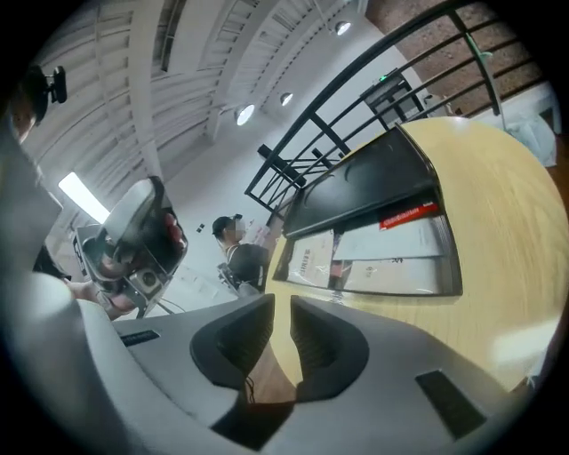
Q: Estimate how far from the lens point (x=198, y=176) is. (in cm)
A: 368 cm
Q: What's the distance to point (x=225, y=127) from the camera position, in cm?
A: 456 cm
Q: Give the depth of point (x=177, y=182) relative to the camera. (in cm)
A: 327 cm
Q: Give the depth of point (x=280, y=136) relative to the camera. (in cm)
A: 632 cm
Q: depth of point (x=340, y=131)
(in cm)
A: 530 cm
